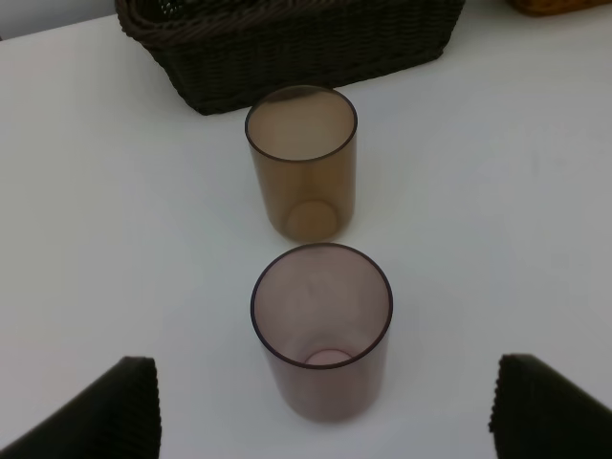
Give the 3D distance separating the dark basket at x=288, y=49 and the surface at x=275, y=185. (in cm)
15.5cm

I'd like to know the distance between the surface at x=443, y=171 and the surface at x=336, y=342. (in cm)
17.6cm

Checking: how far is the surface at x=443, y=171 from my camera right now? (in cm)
45.8cm

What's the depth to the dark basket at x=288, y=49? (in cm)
46.4cm

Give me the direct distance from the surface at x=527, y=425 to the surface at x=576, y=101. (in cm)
45.6cm

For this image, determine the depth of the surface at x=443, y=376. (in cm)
35.7cm

